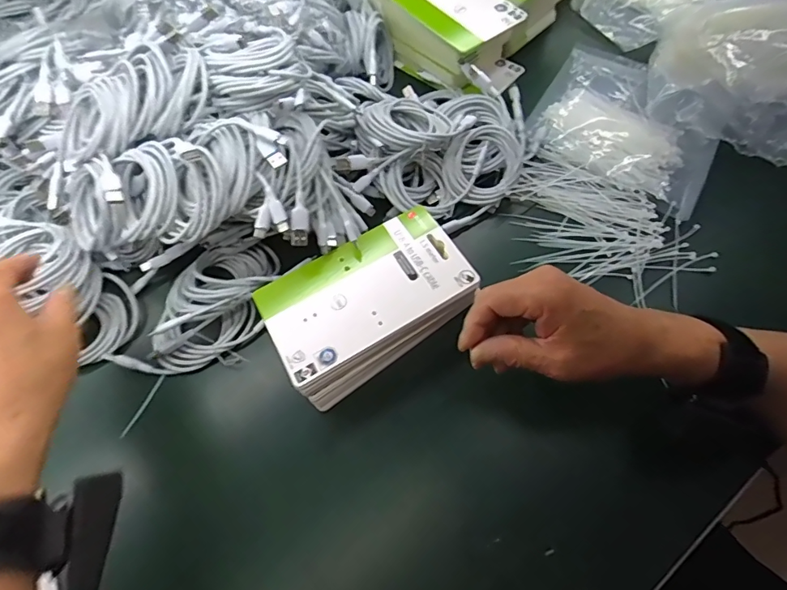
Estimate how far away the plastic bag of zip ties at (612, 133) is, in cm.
55.6
